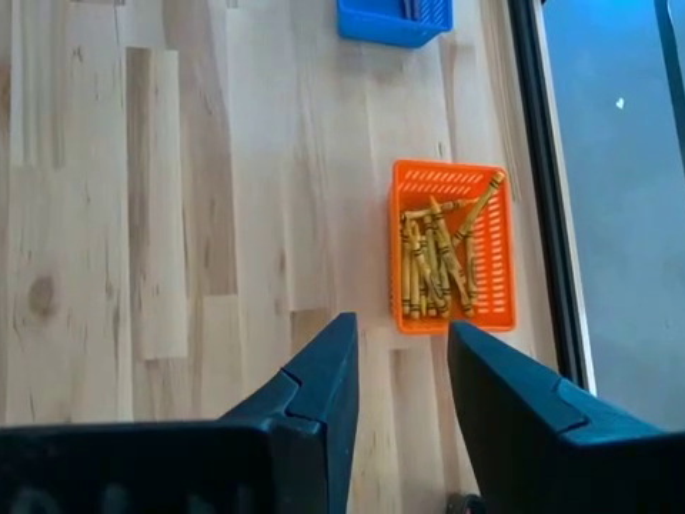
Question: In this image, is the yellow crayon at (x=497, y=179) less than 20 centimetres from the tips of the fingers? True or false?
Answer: false

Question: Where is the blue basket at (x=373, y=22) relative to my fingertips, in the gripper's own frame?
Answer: left by 0.8 centimetres, then up by 11.3 centimetres, then forward by 39.6 centimetres

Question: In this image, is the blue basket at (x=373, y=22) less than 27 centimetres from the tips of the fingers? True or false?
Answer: false

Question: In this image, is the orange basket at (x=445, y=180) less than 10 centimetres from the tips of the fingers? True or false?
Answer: false

